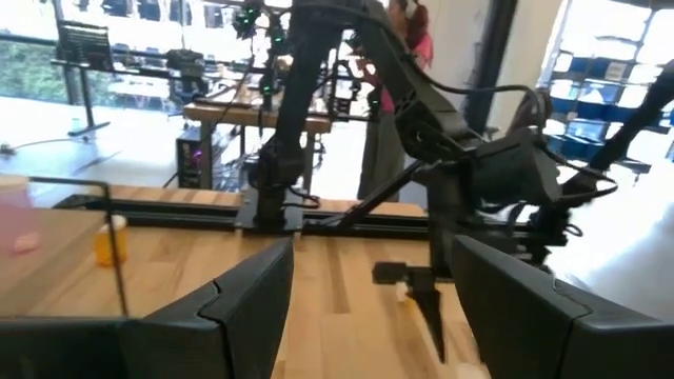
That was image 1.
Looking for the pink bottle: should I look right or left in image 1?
left

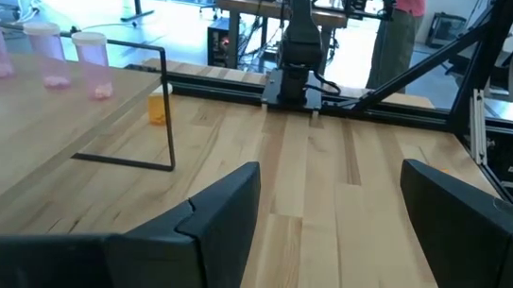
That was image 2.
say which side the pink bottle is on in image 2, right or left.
left

